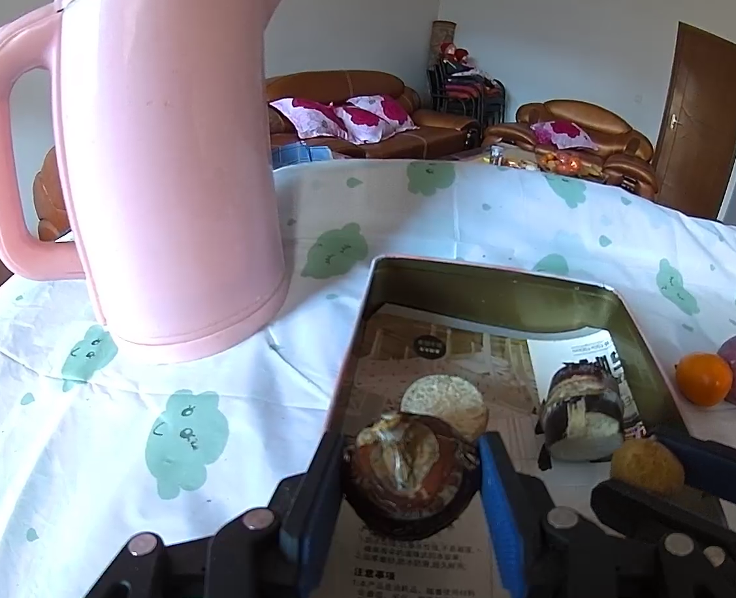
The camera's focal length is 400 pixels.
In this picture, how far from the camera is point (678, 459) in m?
0.097
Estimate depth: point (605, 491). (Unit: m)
0.097
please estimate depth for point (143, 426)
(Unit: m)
0.176
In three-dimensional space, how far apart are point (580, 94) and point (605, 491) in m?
4.368
